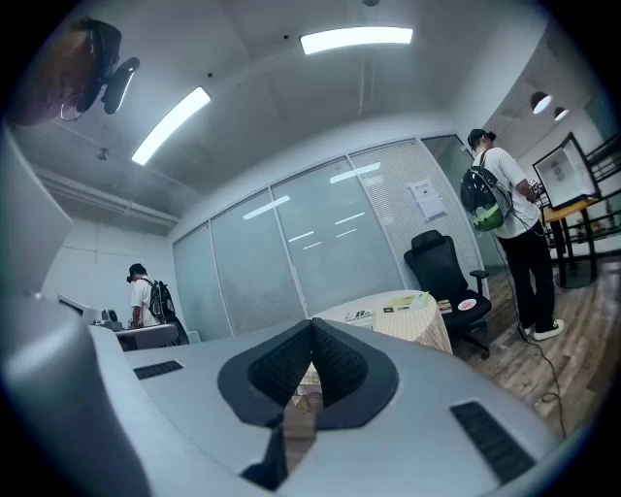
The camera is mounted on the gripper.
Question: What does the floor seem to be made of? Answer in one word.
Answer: Wood

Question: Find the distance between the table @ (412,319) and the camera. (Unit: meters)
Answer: 0.5

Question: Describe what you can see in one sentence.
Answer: A fisheye view past a gripper shows an office-like room with frosted glass panels, a black office chair beside a cloth-covered table, and people wearing caps and backpacks.

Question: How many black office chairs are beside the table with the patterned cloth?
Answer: There is one black office chair beside it.

